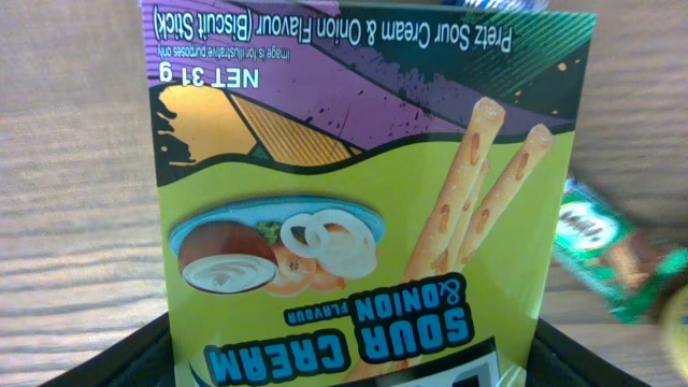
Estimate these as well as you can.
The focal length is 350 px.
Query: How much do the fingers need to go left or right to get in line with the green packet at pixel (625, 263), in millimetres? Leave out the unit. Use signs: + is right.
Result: 112
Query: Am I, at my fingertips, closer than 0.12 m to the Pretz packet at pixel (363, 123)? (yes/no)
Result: Yes.
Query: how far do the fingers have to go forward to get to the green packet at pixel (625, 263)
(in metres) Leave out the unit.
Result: 0.041
